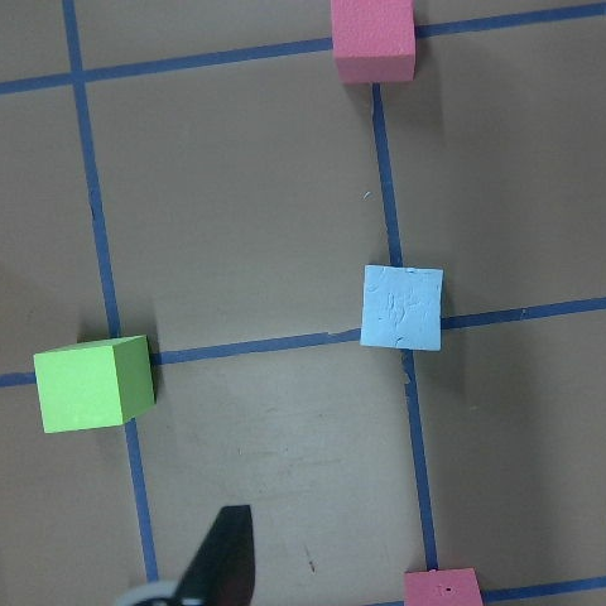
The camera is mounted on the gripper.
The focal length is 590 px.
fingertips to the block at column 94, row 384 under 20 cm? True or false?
False

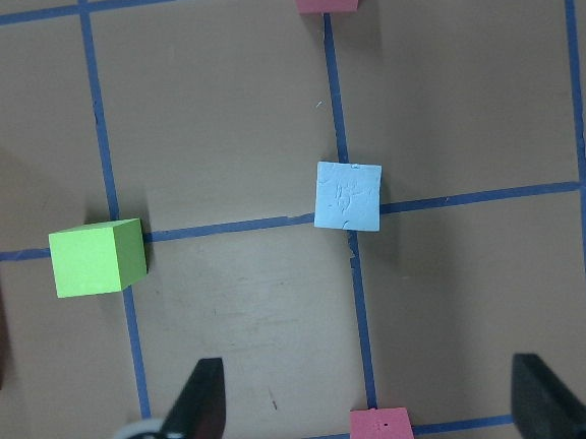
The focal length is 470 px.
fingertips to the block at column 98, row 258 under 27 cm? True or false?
False

